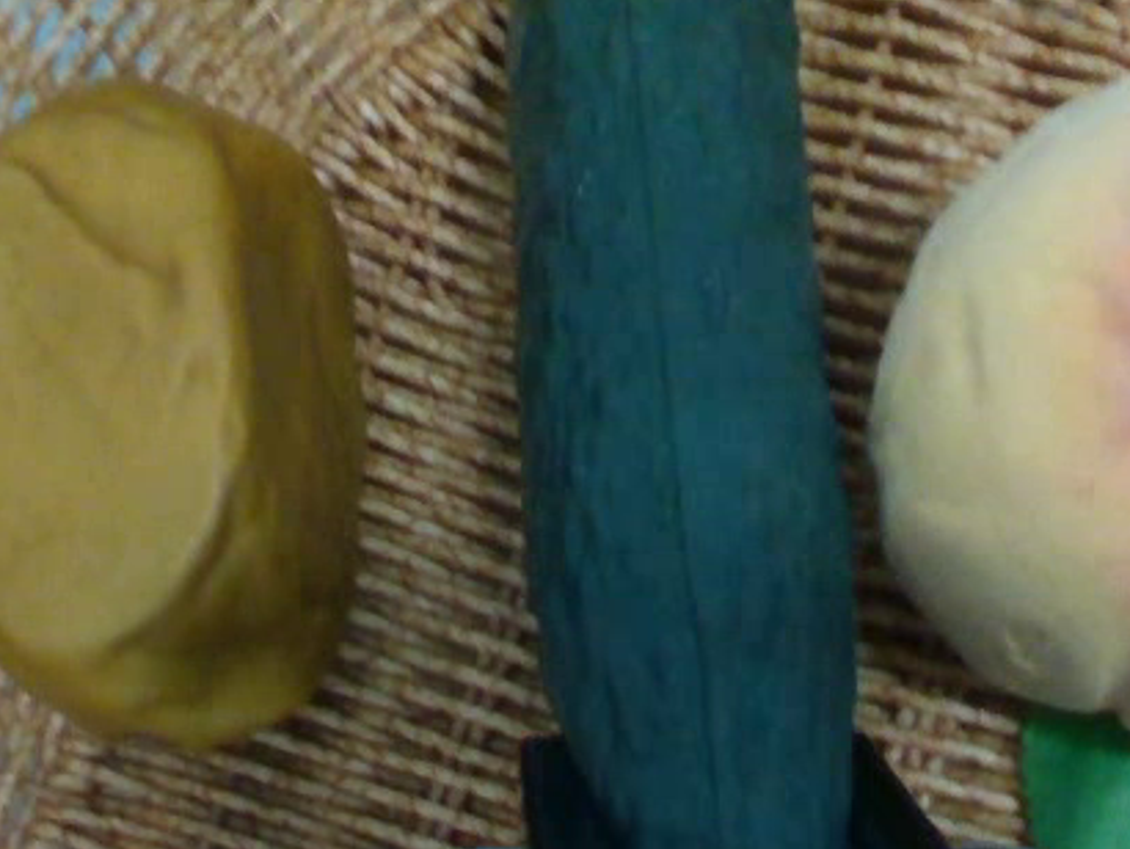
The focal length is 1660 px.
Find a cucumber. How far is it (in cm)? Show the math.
Location: (668, 395)
Edge pixels: (527, 542), (846, 517)
Apparent span = √((846 − 527)² + (542 − 517)²) = 320 px
Real span ≈ 3.4 cm
Depth = focal length × real span / apparent span = 1660 × 3.4 / 320 = 17.6 cm
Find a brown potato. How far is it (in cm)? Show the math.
Location: (147, 406)
Edge pixels: (103, 83), (171, 741)
Apparent span = √((171 − 103)² + (741 − 83)²) = 662 px
Real span ≈ 8.6 cm
Depth = focal length × real span / apparent span = 1660 × 8.6 / 662 = 21.6 cm
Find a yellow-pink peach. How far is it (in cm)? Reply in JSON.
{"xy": [1125, 453], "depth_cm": 16.4}
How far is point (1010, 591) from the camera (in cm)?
17.9
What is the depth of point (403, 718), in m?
0.24
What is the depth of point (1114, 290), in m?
0.16
